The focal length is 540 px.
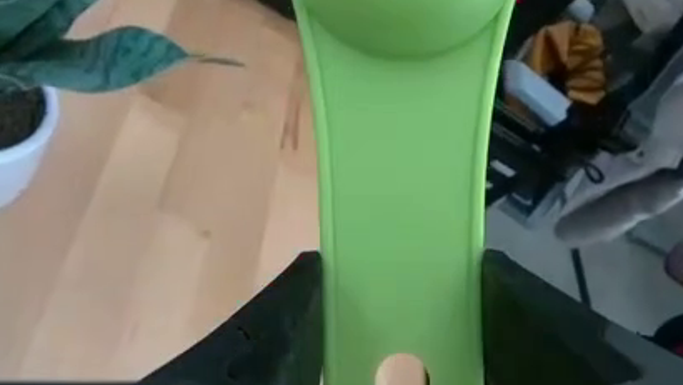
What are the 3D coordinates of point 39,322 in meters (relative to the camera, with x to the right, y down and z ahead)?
(-0.195, 0.084, 0.350)

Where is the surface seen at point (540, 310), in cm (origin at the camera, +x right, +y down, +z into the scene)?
(2.9, 1.7, 7.8)

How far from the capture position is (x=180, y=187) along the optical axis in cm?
45.8

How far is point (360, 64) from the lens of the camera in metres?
0.103

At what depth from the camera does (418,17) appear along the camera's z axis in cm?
9.3

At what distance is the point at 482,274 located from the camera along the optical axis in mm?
98

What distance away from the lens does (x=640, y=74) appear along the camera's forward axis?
0.748 meters

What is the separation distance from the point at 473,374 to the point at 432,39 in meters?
0.063

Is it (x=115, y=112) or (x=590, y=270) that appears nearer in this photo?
(x=115, y=112)

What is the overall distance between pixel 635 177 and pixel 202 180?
3.649 ft

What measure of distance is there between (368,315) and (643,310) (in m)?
2.698

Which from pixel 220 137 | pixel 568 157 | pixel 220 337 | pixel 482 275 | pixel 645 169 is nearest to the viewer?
pixel 220 337

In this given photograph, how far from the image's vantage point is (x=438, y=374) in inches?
4.07

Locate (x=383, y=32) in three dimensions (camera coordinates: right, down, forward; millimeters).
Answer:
(8, -29, 97)

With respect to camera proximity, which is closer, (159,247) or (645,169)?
(159,247)

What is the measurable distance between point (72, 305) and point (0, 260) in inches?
2.10

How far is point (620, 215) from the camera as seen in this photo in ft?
4.455

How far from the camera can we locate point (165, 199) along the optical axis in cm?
44.4

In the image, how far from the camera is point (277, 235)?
19.50 inches

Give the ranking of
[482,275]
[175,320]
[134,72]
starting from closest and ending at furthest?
[482,275]
[134,72]
[175,320]

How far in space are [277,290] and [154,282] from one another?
1.148ft

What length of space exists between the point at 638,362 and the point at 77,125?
44.3cm

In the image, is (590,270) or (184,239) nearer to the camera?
(184,239)
